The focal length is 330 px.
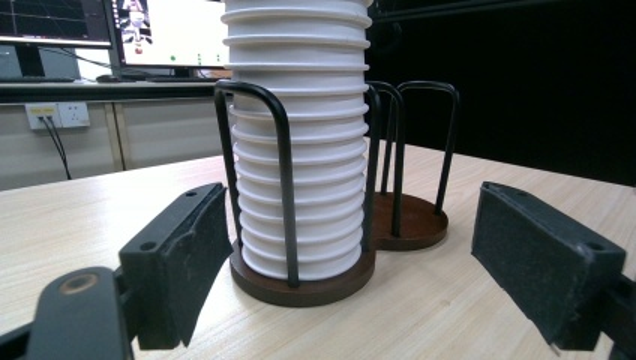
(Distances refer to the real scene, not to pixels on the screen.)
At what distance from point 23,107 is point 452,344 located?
4.782 feet

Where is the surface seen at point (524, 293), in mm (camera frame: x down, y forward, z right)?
(30, 85, 55)

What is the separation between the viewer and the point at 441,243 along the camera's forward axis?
27.4cm

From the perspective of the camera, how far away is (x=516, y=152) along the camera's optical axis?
29.60 inches

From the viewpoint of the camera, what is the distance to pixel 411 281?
224 millimetres

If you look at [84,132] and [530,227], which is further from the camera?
[84,132]

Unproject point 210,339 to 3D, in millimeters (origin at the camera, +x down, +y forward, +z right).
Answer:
(86, 174, -57)

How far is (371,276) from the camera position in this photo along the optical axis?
8.95 inches

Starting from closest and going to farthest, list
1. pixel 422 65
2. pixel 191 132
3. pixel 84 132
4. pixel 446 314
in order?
1. pixel 446 314
2. pixel 422 65
3. pixel 84 132
4. pixel 191 132

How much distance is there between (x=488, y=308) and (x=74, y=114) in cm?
141.5

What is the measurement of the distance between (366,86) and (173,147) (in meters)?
1.434

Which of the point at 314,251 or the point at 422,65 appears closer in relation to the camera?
the point at 314,251

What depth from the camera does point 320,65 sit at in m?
0.162

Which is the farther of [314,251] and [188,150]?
[188,150]

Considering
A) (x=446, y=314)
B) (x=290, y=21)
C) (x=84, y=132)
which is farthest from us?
(x=84, y=132)

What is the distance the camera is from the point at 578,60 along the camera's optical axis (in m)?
0.635

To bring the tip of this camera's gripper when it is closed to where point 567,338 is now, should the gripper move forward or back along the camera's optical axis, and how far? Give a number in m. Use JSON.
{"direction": "back", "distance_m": 0.041}

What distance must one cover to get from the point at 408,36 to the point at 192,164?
82.0cm

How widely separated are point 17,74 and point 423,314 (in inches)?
74.19

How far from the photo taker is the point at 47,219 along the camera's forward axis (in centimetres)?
31.0

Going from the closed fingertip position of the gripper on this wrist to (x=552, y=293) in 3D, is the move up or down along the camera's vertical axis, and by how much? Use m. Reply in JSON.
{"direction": "down", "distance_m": 0.020}

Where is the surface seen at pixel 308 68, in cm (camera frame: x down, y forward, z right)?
(-5.5, 16.1, -0.4)

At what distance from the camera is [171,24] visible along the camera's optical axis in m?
1.549

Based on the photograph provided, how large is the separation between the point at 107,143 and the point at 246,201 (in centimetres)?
134.2

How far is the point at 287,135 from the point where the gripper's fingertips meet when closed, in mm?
62

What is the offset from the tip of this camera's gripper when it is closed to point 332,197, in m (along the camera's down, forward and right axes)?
(0.004, 0.078, -0.002)

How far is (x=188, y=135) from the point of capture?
148.2cm
